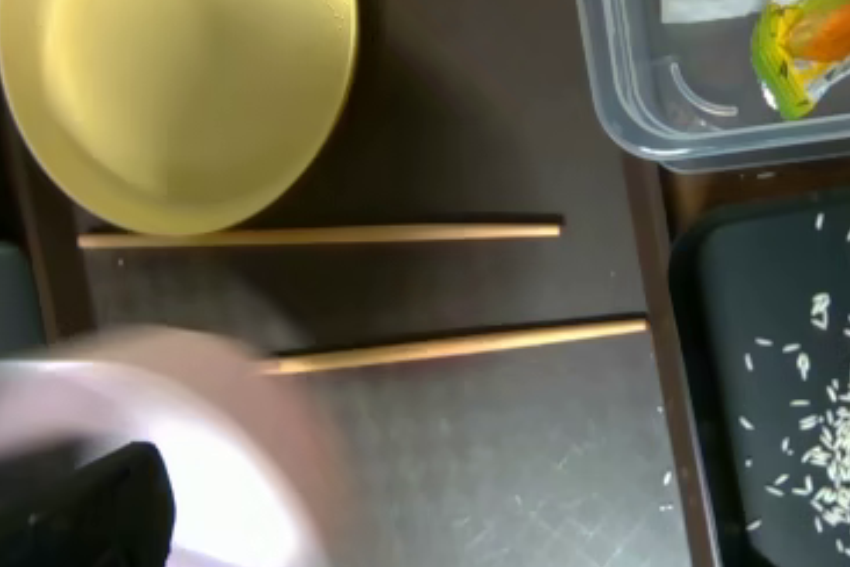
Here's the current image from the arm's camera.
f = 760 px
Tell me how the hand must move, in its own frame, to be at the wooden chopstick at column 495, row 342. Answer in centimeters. Left by 1.7 cm, down by 10.2 cm, forward by 20.1 cm
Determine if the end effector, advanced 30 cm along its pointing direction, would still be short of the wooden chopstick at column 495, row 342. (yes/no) No
